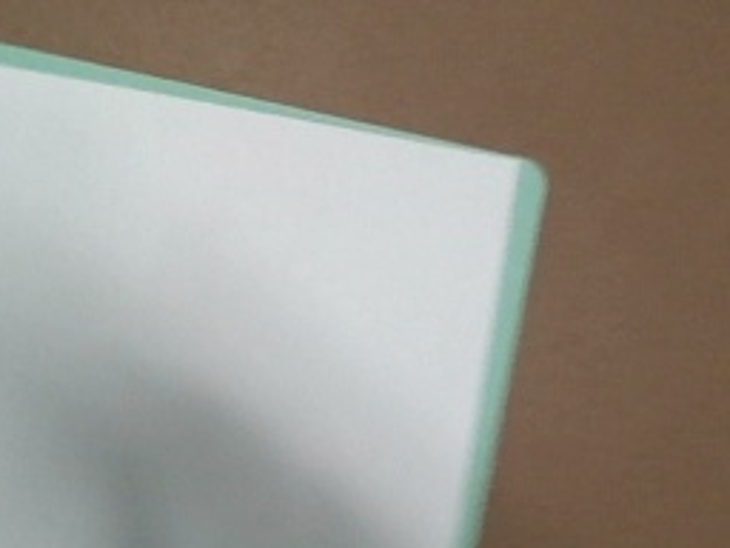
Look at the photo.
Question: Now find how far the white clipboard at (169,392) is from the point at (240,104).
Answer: about 97mm

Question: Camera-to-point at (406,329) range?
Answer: about 369mm

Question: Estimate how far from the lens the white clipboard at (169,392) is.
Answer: about 362mm

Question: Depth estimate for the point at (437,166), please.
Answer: about 370mm

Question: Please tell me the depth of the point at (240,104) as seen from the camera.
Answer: about 365mm

